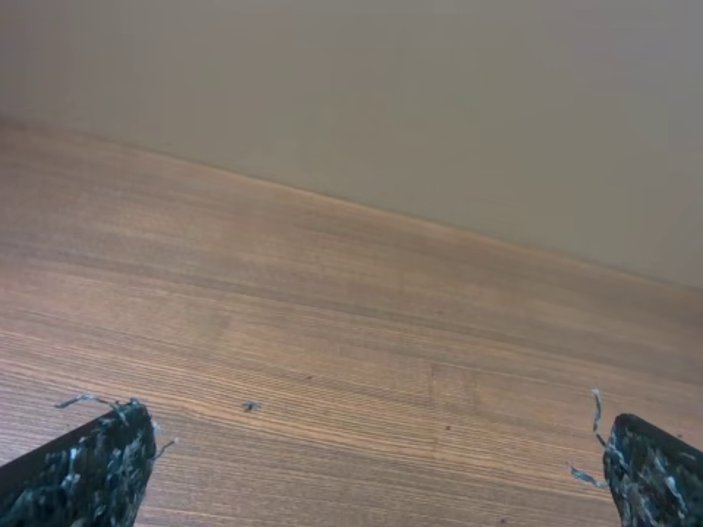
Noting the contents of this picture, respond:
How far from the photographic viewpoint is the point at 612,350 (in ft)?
1.503

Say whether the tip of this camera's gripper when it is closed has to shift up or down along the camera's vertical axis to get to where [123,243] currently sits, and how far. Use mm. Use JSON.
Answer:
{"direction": "up", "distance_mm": 51}

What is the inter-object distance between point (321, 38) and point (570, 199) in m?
0.366

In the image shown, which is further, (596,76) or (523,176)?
(523,176)

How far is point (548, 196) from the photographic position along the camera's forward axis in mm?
599

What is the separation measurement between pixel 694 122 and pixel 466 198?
0.284 m

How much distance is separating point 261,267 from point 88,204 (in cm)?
18.1

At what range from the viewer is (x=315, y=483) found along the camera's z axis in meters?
0.271

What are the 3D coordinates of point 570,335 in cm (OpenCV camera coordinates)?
(22.1, 7.3, 46.2)

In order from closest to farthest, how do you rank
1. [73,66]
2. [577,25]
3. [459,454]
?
1. [459,454]
2. [577,25]
3. [73,66]

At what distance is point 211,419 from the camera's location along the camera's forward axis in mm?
294

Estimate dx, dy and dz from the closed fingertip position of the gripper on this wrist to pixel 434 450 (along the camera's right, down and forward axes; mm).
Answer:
(48, 89, 213)

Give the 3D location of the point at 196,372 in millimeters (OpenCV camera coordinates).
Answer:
(-102, 72, 323)

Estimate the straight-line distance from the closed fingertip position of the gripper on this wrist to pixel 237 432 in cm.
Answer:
21.9

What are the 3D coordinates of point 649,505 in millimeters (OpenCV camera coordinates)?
(52, 42, 78)

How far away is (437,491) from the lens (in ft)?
0.926

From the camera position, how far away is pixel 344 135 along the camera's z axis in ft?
1.925

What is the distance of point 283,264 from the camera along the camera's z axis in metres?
0.457

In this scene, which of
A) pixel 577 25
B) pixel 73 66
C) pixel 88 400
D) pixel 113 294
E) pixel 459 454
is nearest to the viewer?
pixel 88 400

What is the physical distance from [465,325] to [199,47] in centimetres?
42.7

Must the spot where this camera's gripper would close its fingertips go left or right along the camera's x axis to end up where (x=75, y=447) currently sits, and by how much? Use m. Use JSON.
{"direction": "left", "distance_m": 0.049}

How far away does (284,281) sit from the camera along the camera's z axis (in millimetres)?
432

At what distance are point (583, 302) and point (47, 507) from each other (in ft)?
1.820

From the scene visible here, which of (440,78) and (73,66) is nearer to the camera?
(440,78)

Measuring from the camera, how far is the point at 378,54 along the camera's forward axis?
53.5 cm

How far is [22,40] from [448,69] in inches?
19.16
